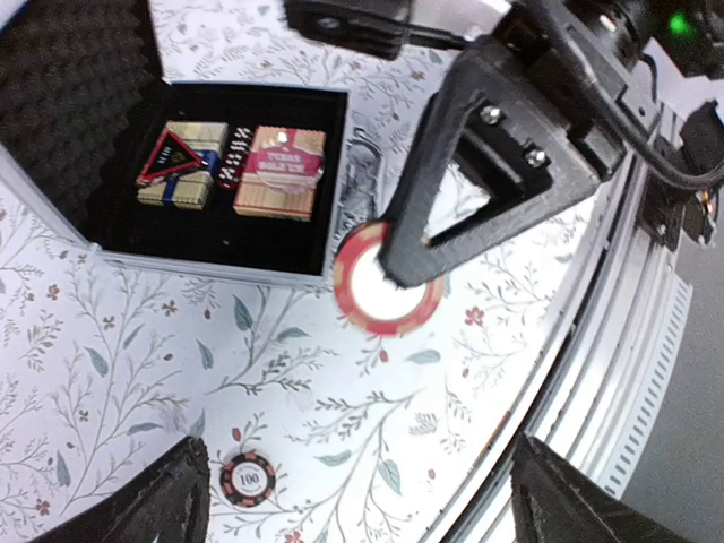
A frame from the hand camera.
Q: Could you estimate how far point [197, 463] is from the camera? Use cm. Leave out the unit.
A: 8.7
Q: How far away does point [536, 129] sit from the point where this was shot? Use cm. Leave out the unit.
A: 11.1
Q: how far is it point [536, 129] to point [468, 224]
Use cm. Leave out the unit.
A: 4.2
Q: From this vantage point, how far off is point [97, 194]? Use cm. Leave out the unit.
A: 28.5
